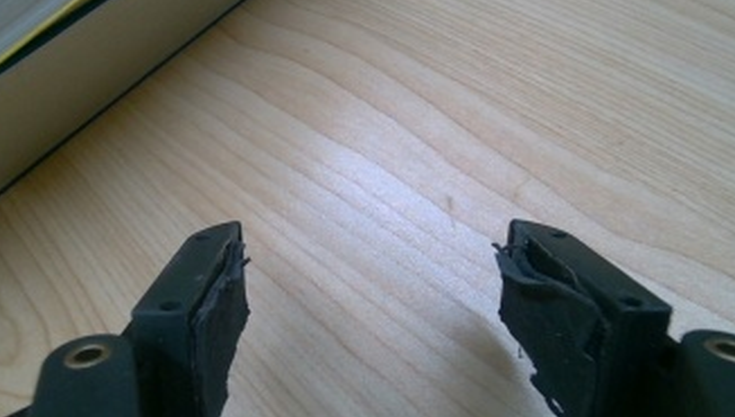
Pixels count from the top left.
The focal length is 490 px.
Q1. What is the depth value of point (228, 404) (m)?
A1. 0.106 m.

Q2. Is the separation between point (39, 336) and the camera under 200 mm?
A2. Yes.

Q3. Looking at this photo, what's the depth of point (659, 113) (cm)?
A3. 14.9 cm.

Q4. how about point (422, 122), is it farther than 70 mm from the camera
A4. Yes.

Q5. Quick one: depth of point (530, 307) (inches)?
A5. 3.3 in.

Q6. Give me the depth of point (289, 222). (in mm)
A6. 132 mm.

